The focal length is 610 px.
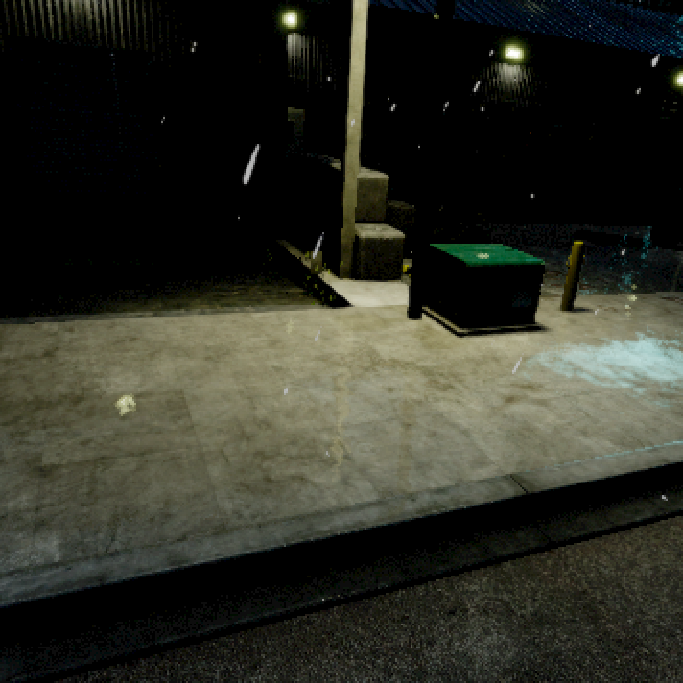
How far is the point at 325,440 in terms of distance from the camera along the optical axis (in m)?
5.87

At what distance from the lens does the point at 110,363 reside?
735cm

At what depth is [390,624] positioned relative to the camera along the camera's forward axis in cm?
407

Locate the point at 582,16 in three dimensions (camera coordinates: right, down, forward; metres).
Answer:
(8.64, -11.50, 21.69)

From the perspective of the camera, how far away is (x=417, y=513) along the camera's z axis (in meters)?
4.78

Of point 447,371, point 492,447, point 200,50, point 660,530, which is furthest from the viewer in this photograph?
point 200,50

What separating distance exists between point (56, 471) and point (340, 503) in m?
2.34

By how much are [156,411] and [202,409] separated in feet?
1.43

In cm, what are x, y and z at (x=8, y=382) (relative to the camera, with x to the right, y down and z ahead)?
(-341, 46, 676)

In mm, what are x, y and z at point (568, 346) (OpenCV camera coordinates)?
(3366, 90, 8737)

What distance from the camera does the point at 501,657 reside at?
382cm

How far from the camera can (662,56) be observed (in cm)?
1996

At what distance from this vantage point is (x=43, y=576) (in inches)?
160

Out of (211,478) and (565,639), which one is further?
(211,478)

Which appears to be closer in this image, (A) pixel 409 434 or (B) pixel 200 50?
(A) pixel 409 434

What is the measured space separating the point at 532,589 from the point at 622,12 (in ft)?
86.9

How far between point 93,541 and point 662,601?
4.17 meters

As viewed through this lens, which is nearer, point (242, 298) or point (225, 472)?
point (225, 472)

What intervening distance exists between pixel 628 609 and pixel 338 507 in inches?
90.4

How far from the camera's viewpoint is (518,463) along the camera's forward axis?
18.4 ft

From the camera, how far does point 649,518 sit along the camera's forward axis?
5.17 metres

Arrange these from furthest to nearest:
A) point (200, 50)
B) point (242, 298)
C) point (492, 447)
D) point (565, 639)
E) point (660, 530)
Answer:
point (200, 50), point (242, 298), point (492, 447), point (660, 530), point (565, 639)

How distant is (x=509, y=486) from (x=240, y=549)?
7.66 feet
